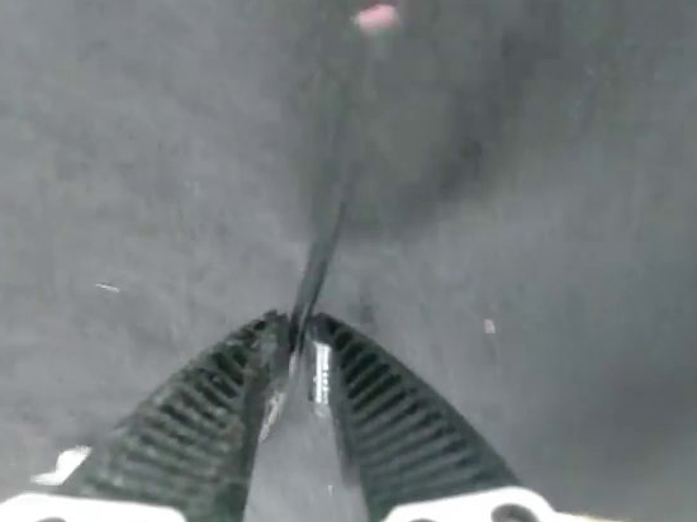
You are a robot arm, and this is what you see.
> does the camera sit more than 48 millimetres from the surface at (679, 66)
Format: JSON
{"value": true}
> Tell me the distance from the viewpoint to the surface at (668, 290). (Unit: millimeters) Format: JSON
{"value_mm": 135}
> Report the point-to-point distance between the surface at (668, 290) and the surface at (304, 189). (Unit: millimeters) Format: JSON
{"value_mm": 86}
> So how far away from us is the surface at (537, 455) in this picture (millimeters)? Format: JSON
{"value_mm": 161}
